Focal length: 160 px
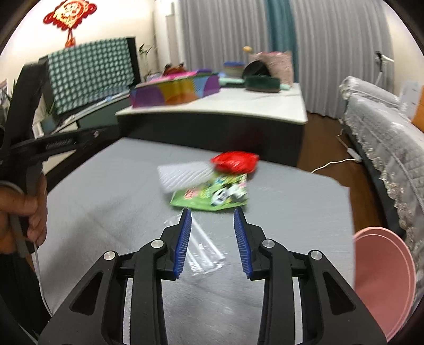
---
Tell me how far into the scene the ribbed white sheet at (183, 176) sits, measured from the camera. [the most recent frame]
25.6 cm.
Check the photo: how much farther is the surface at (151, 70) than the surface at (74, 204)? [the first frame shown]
137.6 cm.
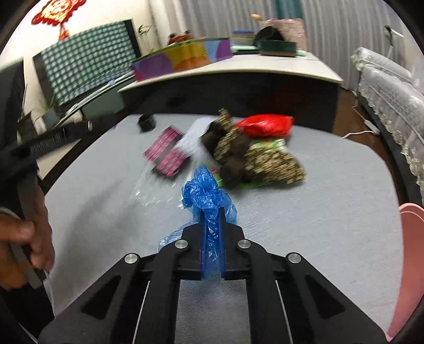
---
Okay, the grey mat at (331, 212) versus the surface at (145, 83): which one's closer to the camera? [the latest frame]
The grey mat at (331, 212).
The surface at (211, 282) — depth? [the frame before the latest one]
15.4 cm.
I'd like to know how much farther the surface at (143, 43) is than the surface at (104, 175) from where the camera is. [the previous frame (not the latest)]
103.7 cm.
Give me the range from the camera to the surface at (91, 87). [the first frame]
103.2 cm.
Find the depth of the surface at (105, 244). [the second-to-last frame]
19.6 cm.
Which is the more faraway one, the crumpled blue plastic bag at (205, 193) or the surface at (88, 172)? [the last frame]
The surface at (88, 172).
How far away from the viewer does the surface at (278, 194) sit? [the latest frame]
17.0 cm.
